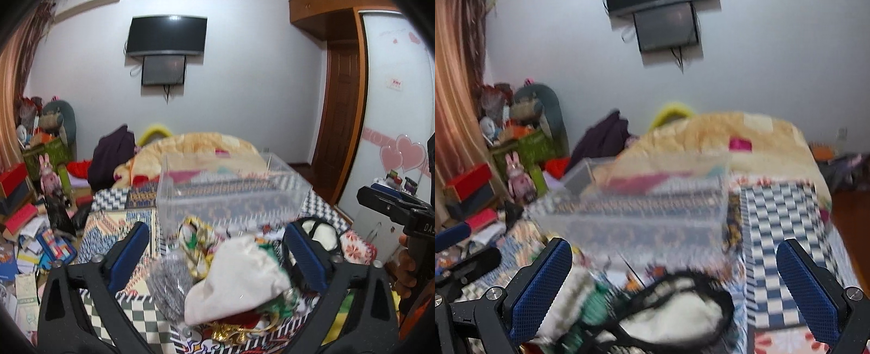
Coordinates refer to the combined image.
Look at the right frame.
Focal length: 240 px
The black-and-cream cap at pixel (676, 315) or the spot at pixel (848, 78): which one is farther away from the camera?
spot at pixel (848, 78)

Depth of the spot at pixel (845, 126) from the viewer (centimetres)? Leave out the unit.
139.1

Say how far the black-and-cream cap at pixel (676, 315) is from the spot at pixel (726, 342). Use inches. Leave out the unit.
2.5

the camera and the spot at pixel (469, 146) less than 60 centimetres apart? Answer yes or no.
No.

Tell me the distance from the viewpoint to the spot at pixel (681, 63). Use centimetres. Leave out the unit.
151.1

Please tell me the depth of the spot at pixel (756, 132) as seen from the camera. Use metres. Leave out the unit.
0.829

